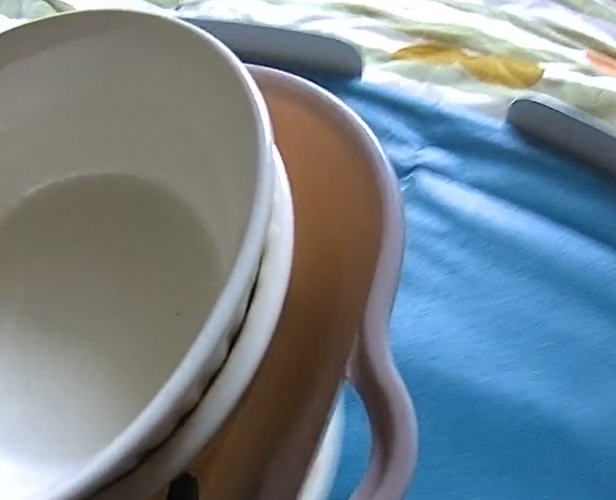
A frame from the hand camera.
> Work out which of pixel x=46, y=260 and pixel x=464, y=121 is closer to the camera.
Pixel x=46, y=260
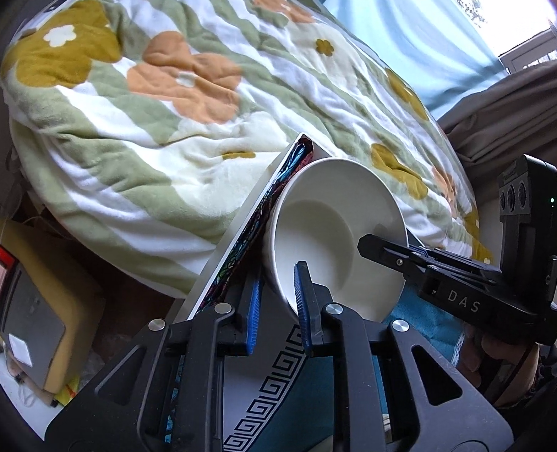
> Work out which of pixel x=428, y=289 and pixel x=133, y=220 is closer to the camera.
Pixel x=428, y=289
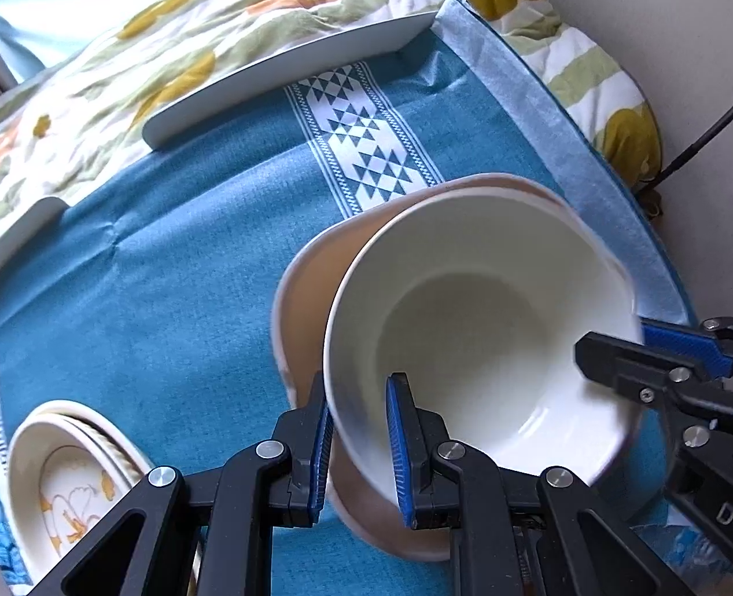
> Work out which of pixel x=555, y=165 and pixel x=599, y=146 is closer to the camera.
Pixel x=555, y=165
